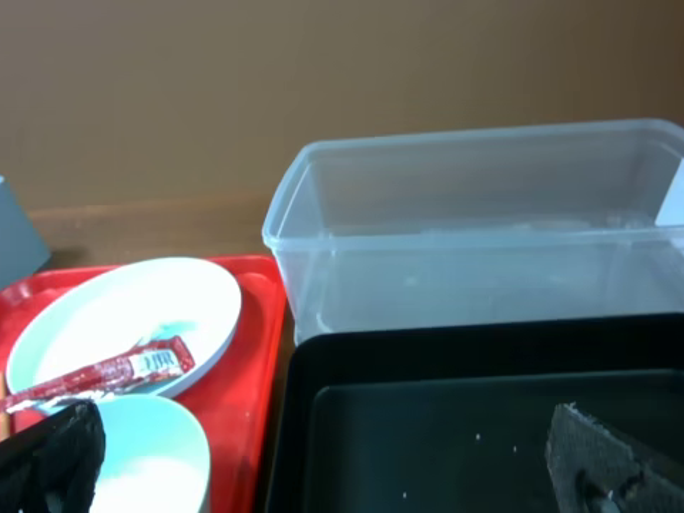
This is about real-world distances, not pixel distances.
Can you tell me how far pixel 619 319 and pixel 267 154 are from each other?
1.467ft

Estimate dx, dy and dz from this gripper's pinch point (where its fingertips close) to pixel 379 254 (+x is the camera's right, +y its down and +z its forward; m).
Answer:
(0.027, -0.036, 0.190)

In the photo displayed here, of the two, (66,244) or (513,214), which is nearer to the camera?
(513,214)

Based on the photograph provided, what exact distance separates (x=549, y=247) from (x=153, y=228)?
458 mm

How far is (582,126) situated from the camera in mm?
404

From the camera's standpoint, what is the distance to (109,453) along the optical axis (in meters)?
0.273

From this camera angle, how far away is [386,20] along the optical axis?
514 mm

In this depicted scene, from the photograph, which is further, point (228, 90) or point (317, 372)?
point (228, 90)

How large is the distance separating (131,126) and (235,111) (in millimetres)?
140

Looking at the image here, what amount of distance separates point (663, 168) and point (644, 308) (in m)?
0.153

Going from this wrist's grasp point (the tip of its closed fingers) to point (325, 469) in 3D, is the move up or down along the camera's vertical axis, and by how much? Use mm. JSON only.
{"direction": "down", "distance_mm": 91}

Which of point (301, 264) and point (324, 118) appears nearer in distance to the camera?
point (301, 264)

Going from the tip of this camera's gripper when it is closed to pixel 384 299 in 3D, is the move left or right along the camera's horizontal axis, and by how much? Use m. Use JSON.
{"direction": "right", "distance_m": 0.031}

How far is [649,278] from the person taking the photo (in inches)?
11.09

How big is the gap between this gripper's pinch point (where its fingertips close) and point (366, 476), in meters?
0.193

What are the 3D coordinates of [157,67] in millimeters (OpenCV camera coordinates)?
(-222, -227, 545)

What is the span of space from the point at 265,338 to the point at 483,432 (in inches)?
6.93

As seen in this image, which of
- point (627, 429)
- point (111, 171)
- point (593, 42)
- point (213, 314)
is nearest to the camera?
point (627, 429)

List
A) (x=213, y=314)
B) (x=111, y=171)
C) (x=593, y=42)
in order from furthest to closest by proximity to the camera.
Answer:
(x=111, y=171) → (x=593, y=42) → (x=213, y=314)

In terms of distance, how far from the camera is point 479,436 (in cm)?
27.7

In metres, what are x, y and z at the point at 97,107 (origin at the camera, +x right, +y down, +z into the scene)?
(-0.311, -0.189, 0.572)

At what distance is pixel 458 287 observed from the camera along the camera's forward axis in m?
0.295

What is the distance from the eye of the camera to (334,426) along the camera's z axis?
29.5 cm

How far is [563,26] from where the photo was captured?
513mm

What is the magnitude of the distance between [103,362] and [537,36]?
0.542 m

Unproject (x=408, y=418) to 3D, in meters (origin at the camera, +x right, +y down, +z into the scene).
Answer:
(0.042, 0.102, 0.294)

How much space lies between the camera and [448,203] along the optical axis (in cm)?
45.3
